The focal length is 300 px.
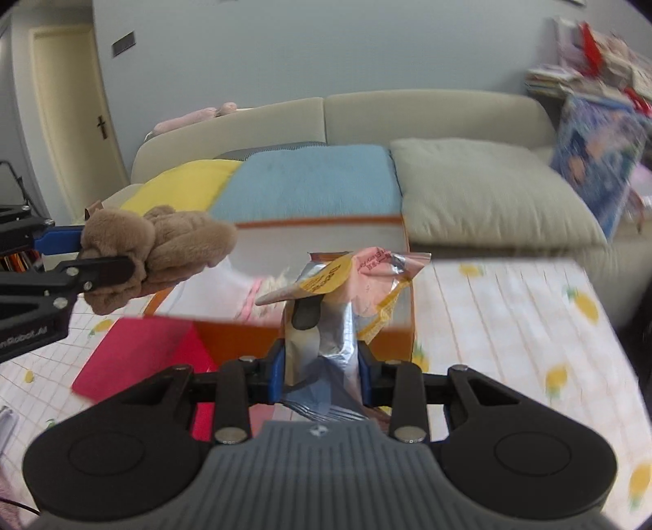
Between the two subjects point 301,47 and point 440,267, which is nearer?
point 440,267

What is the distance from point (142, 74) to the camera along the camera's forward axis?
1.125 metres

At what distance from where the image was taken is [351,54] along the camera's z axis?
40.68 inches

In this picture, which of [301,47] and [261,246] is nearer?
[261,246]

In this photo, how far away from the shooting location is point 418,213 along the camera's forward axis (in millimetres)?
486

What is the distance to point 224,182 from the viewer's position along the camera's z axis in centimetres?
74.0

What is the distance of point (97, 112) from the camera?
6.617 ft

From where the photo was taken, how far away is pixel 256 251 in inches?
18.76

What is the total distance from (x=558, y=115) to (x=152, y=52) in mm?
1932

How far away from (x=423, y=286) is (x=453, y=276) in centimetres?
5.6

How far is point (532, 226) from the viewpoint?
1.427ft

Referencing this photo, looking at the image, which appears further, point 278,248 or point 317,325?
point 278,248

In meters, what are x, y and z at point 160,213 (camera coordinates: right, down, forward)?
(-0.107, -0.041, 0.183)

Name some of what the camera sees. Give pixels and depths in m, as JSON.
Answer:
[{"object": "red box", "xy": [142, 354], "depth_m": 0.248}, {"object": "lemon-print cloth", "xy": [509, 318], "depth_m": 0.362}]

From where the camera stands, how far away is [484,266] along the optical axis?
45.3 cm

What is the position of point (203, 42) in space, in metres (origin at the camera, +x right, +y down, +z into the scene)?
(-0.545, -1.076, 1.035)

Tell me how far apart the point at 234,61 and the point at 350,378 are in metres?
1.455

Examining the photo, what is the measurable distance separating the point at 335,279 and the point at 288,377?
0.146 ft
